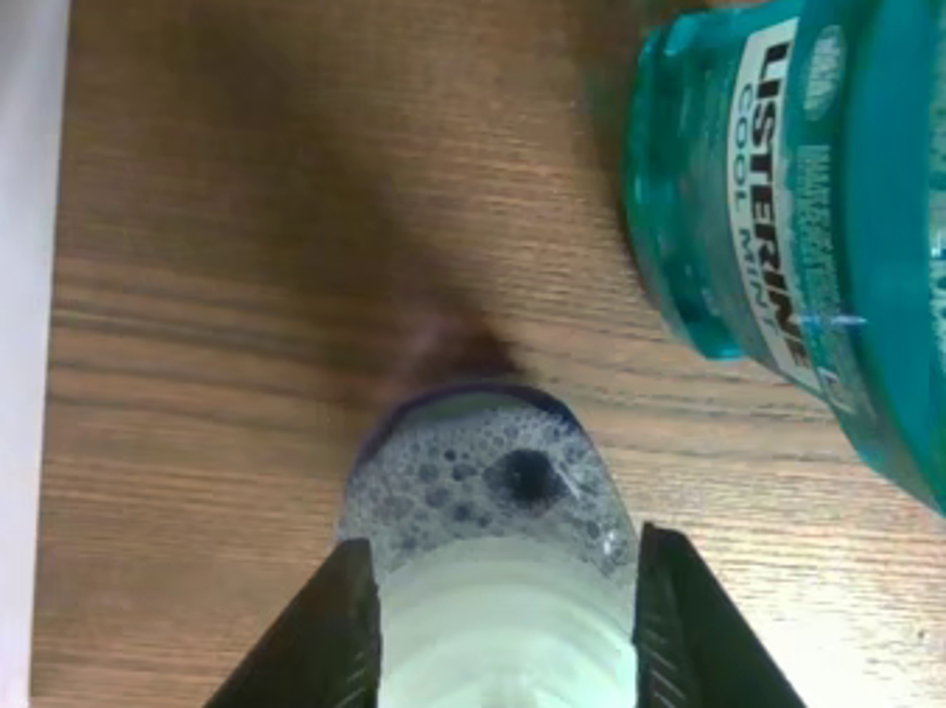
Question: Quick one: fingertip distance to the bottle @ (883, 158), in inches? Just the number.
Answer: 2.5

